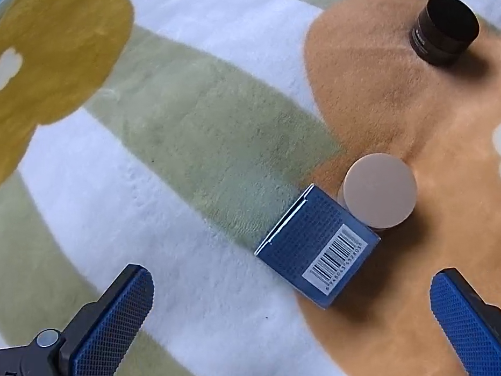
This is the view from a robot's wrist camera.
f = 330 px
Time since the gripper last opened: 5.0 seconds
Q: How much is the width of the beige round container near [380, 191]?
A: 3.3 centimetres.
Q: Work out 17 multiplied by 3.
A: 51
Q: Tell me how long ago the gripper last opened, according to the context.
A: 5.0 seconds
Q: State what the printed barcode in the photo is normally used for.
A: Scanning to identify a product
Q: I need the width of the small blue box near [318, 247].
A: 3.7 centimetres.
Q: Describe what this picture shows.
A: A gripper's two blue-padded fingers are over a soft patterned fabric holding a blue box with a barcode, a round beige-topped container and a small black jar.
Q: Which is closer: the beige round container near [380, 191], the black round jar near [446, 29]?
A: The beige round container.
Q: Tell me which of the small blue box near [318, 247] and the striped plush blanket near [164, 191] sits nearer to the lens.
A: The small blue box.
